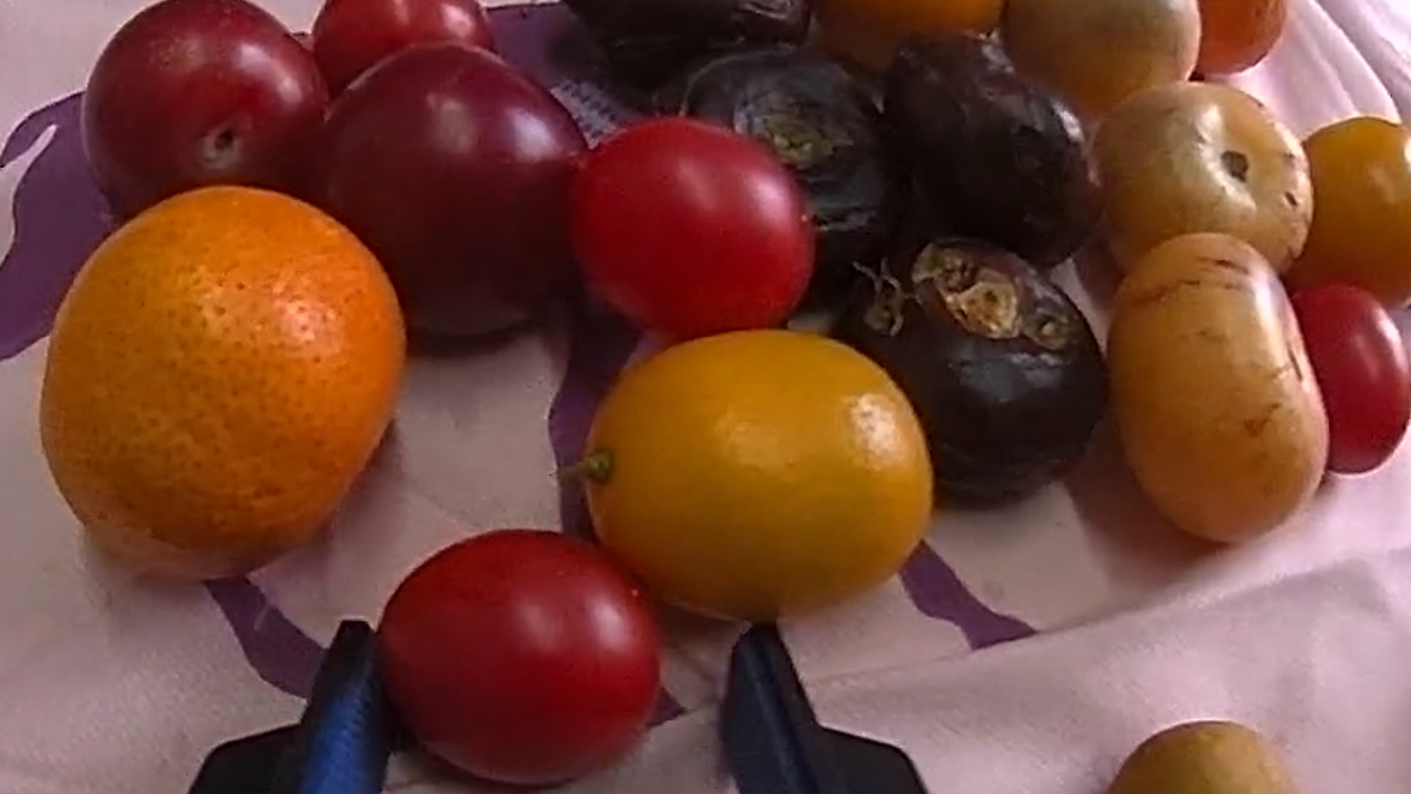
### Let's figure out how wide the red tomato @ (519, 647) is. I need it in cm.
3.1 cm

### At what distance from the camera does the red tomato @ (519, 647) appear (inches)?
4.2 in

